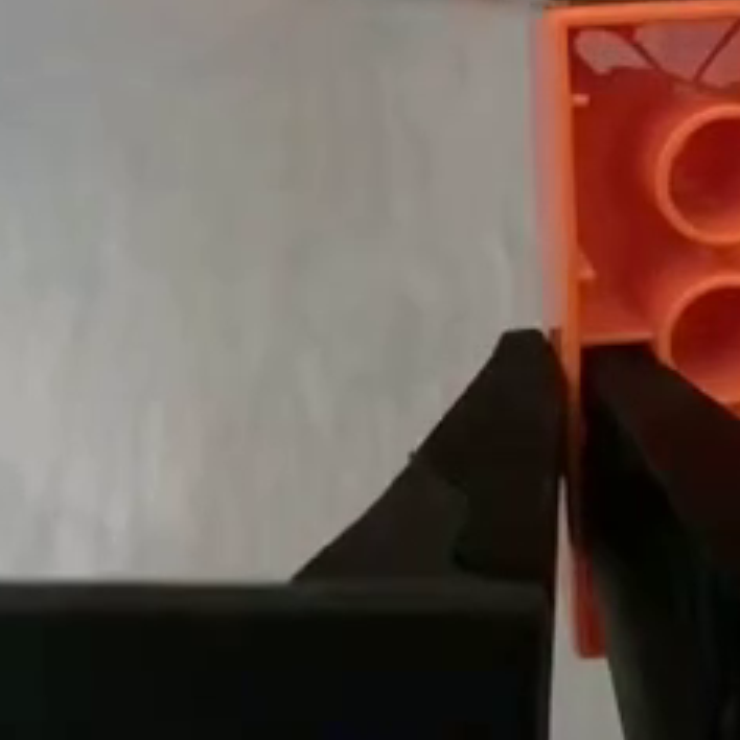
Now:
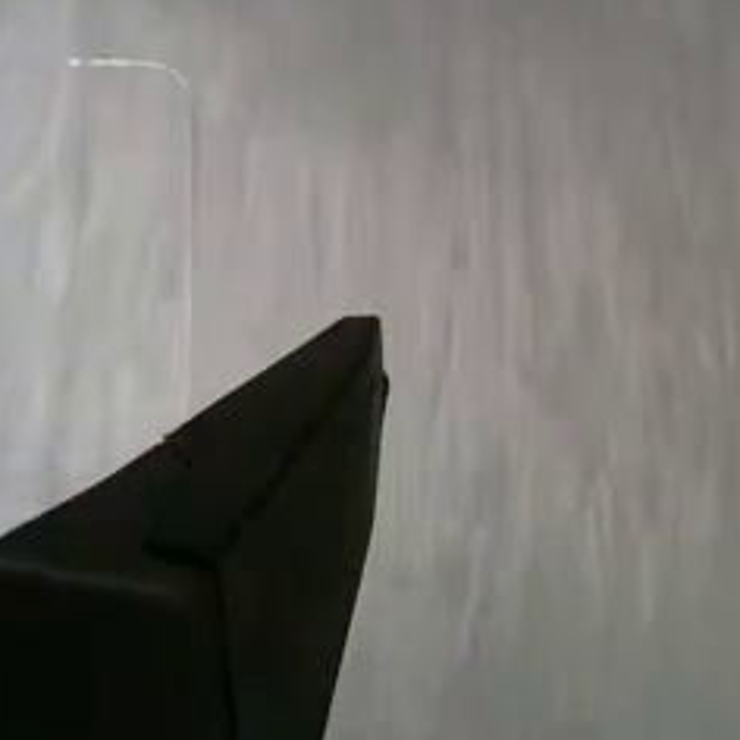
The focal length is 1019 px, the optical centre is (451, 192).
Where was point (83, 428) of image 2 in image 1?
out of view
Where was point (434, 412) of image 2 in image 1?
out of view
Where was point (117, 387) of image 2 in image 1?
out of view
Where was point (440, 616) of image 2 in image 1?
out of view
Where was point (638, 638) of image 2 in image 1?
out of view
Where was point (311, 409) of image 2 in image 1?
on the gripper
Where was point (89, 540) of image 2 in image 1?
on the gripper
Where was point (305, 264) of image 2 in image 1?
out of view
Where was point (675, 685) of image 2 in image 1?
out of view
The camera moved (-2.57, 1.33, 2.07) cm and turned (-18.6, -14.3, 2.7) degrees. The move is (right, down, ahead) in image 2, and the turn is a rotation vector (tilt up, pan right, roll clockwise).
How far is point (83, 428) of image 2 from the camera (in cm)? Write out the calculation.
In image 1: out of view, so can't triangulate
Depth ≈ 19.3 cm
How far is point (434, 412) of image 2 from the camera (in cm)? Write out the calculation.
In image 1: out of view, so can't triangulate
Depth ≈ 20.3 cm
